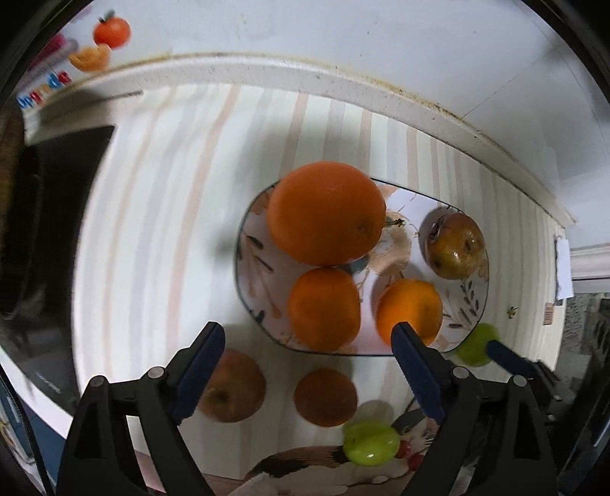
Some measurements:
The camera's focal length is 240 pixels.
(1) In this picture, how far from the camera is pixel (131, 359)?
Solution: 17.3 cm
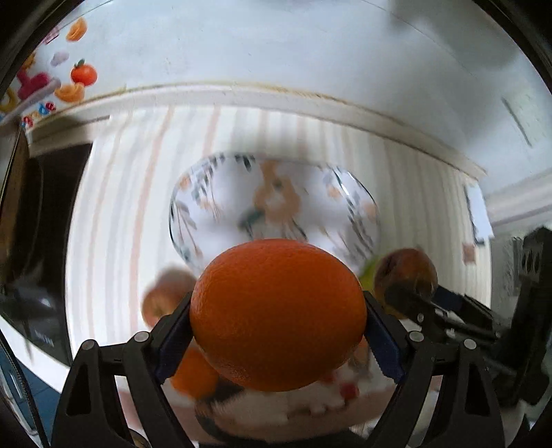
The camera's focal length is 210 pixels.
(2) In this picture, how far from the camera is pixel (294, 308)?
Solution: 7.5 cm
